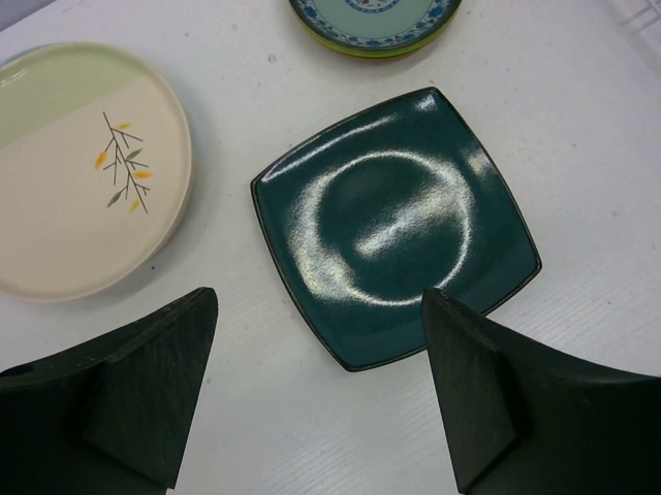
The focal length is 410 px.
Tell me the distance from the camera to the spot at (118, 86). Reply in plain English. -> The spot at (118, 86) has a depth from the camera of 0.340 meters.
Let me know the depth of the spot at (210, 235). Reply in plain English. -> The range from the camera to the spot at (210, 235) is 0.333 meters.
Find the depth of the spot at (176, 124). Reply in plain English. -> Seen from the camera, the spot at (176, 124) lies at a depth of 0.338 meters.
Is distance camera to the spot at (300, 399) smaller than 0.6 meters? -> Yes.
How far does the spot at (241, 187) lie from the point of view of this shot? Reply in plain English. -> The estimated depth of the spot at (241, 187) from the camera is 0.337 meters.
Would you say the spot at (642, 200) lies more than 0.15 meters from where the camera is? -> Yes.
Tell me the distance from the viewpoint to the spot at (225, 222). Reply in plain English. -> The spot at (225, 222) is at a depth of 0.334 meters.
